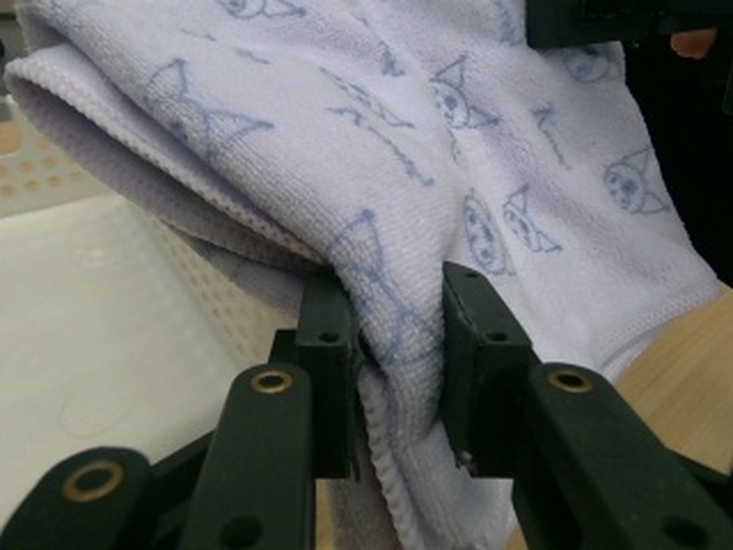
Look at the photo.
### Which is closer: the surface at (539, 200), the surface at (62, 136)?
surface at (62, 136)

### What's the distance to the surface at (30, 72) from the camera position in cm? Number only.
9.0

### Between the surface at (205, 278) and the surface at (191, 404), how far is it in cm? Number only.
7.4

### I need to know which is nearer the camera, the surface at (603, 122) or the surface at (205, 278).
surface at (603, 122)

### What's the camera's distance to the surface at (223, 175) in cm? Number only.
8.8

